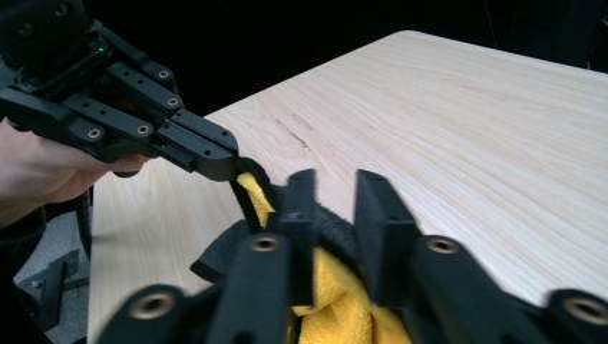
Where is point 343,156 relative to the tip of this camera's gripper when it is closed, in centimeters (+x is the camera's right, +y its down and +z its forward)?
(3.6, -2.3, 23.8)

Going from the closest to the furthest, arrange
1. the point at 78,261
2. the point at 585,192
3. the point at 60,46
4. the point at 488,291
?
the point at 488,291 < the point at 60,46 < the point at 585,192 < the point at 78,261

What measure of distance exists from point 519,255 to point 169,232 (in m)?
0.310

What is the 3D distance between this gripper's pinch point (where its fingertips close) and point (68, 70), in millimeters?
150

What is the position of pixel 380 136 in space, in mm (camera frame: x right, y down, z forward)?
(90, -41, 364)

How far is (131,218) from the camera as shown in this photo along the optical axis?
1.144 feet

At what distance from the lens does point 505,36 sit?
148.3 centimetres

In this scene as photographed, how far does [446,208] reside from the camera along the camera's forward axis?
10.70 inches

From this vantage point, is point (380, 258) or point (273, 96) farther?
point (273, 96)

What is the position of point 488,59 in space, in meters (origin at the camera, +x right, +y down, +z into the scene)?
(0.271, -0.164, 0.453)

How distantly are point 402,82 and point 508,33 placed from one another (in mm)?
1428

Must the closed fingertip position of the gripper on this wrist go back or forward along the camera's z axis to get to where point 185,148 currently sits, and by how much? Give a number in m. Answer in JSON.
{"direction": "forward", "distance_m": 0.047}

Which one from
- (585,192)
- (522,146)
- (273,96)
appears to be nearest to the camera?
(585,192)

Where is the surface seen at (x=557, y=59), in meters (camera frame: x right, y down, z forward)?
(1.153, -0.511, 1.407)

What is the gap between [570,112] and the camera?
0.332m

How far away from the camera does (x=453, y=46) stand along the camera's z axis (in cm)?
50.9

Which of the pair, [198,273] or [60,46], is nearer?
[60,46]

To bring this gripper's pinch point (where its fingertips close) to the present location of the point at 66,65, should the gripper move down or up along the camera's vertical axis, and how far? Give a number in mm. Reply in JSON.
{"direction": "up", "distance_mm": 62}

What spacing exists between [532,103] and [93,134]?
16.70 inches

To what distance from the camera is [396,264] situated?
0.240ft

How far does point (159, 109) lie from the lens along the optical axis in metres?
0.171

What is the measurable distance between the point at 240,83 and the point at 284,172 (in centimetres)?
63.0

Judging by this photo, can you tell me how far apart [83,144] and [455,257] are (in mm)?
177

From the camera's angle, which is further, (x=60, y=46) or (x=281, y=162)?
(x=281, y=162)

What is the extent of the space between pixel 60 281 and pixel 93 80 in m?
1.208

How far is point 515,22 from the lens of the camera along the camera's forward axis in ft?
4.721

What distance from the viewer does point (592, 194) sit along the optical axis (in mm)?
253
